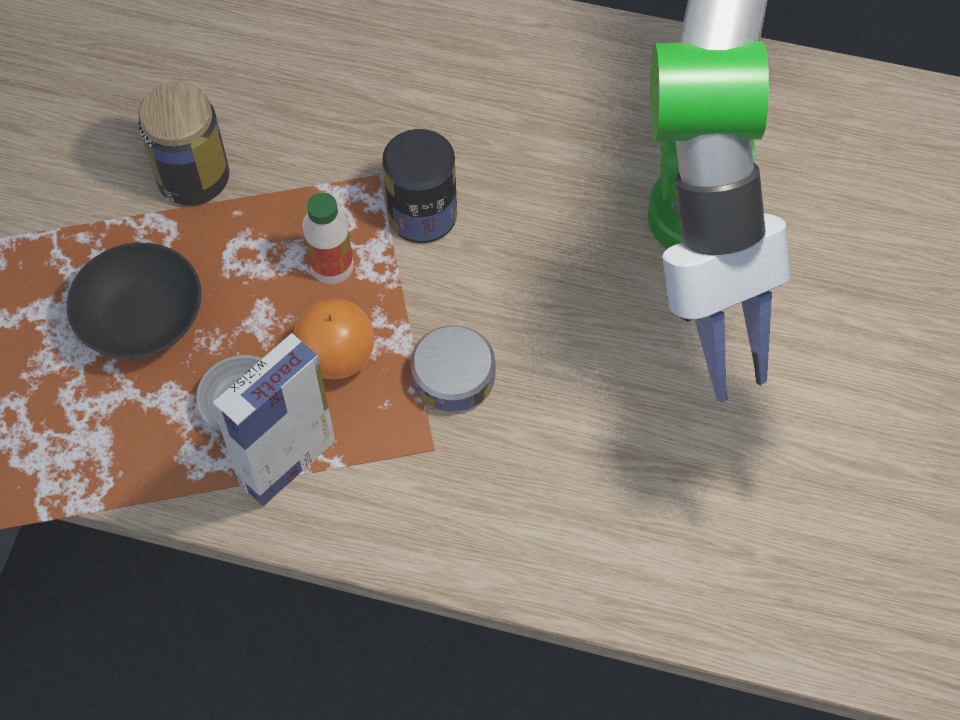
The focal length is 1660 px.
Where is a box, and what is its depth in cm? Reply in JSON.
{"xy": [275, 419], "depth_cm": 151.6}
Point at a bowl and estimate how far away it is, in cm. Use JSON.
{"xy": [134, 300], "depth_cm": 173.1}
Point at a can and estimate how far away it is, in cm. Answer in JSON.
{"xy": [420, 185], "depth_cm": 167.2}
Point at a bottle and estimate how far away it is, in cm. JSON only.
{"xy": [327, 239], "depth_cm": 167.0}
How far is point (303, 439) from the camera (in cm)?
159.2
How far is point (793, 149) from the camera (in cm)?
181.9
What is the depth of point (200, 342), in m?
1.710
